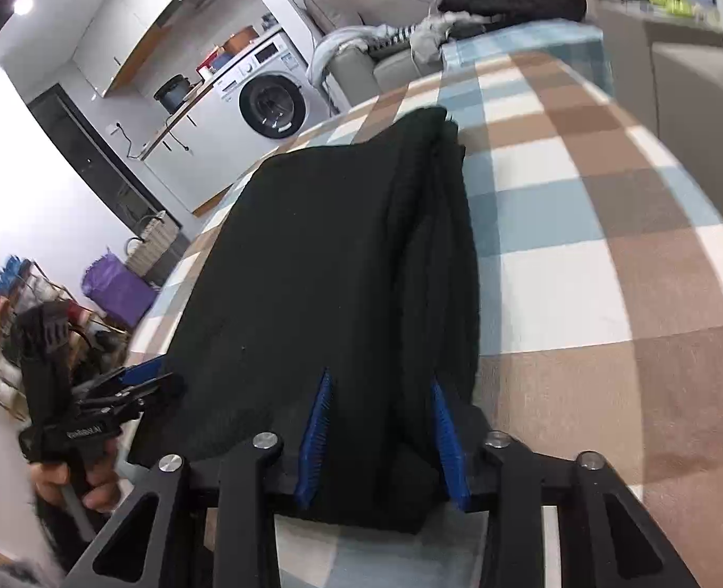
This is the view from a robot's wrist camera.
Prompt: Give the depth of the surface at 166,150 relative to the camera. Roughly is fine.
Response: 270 centimeters

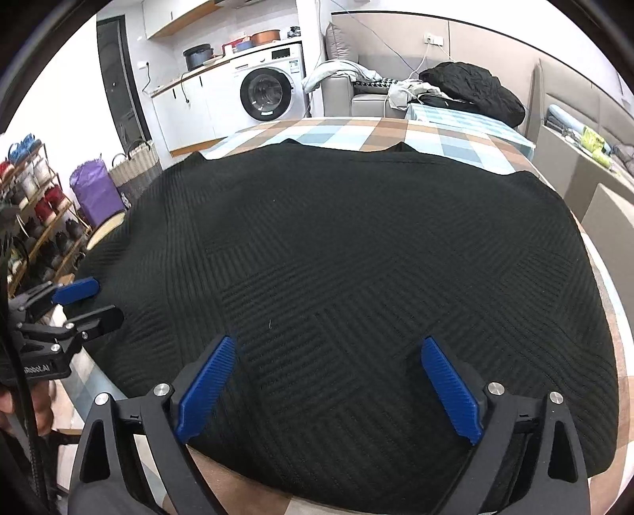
Prompt: Give the depth of the surface at 415,88 relative to the camera. Roughly is fine.
Response: 123 centimeters

